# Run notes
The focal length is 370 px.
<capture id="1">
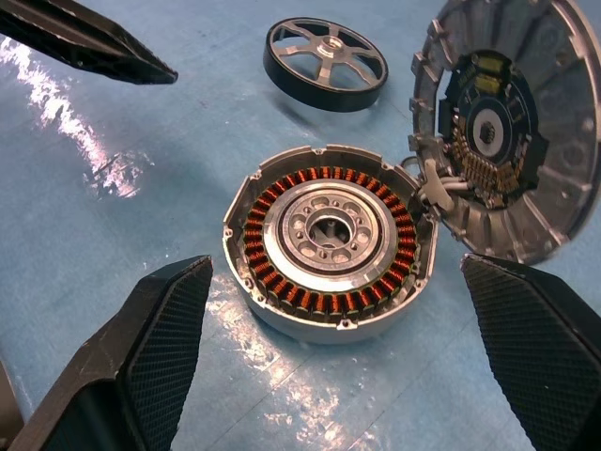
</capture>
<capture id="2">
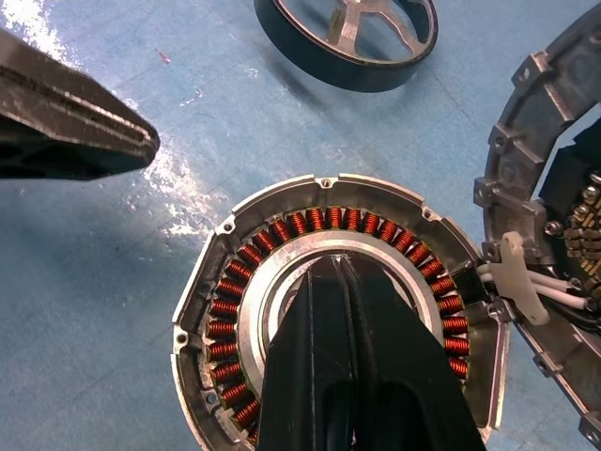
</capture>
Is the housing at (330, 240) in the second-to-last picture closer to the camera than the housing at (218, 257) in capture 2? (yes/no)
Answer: No.
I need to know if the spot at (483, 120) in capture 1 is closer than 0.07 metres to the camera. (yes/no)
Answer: No.
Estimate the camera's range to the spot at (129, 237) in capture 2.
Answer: About 0.151 metres.
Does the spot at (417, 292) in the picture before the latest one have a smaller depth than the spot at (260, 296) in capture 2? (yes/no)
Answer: No.
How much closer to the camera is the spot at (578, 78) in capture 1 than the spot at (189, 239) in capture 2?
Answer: 0.060 metres.
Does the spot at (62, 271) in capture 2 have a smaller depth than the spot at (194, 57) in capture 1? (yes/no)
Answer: Yes.
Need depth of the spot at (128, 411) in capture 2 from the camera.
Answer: About 0.130 metres.
